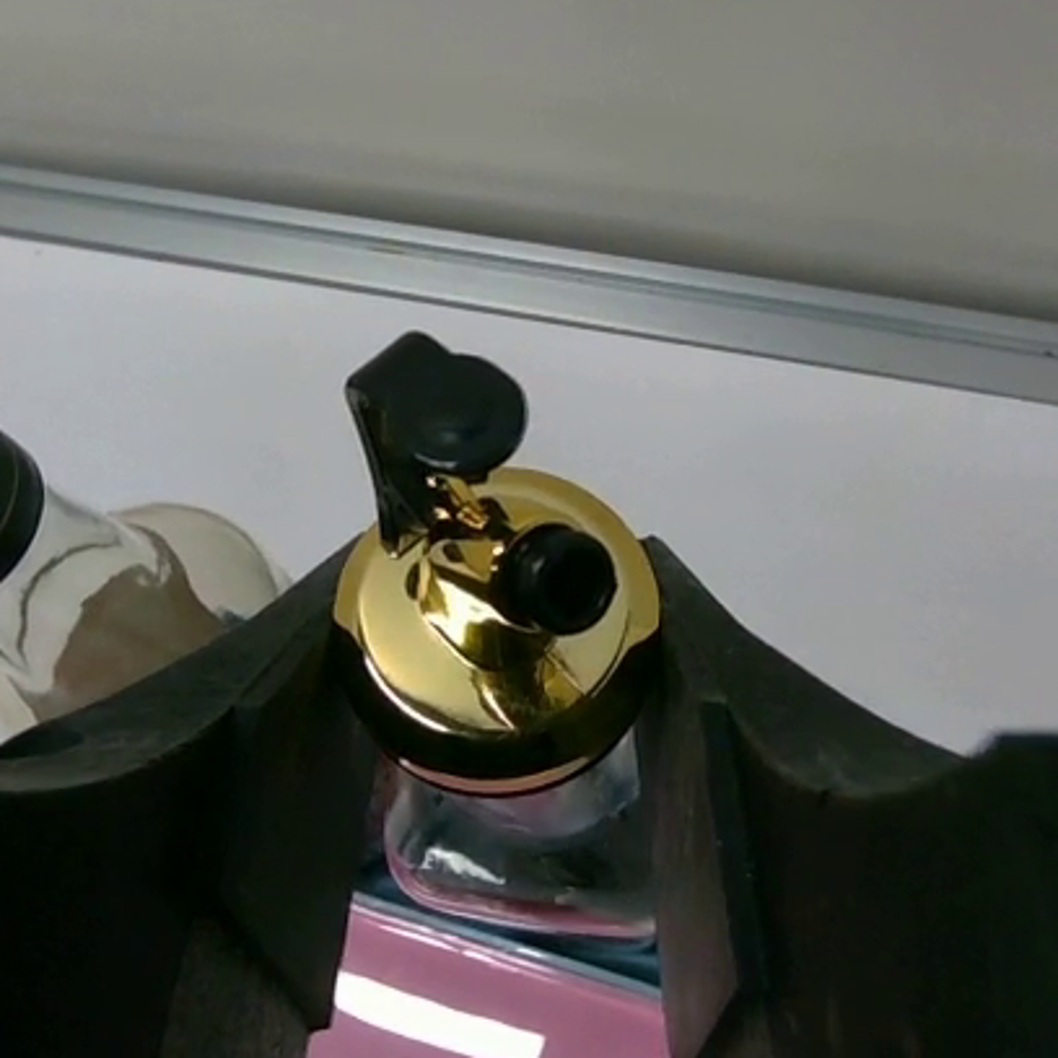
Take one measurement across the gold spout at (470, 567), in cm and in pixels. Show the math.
True size ~ 3.5 cm
Opposite edges: (348, 560), (654, 578)
Apparent size = sqrt((654 - 348)**2 + (578 - 560)**2) = 307 px
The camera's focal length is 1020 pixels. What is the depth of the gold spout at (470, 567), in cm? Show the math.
Distance = focal length * true size / apparent size = 1020 * 3.5 / 307 = 11.6 cm
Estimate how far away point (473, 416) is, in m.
0.105
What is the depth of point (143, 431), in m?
0.442
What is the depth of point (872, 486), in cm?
39.6
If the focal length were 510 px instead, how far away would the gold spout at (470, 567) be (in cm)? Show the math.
Distance = focal length * true size / apparent size = 510 * 3.5 / 307 = 5.8 cm
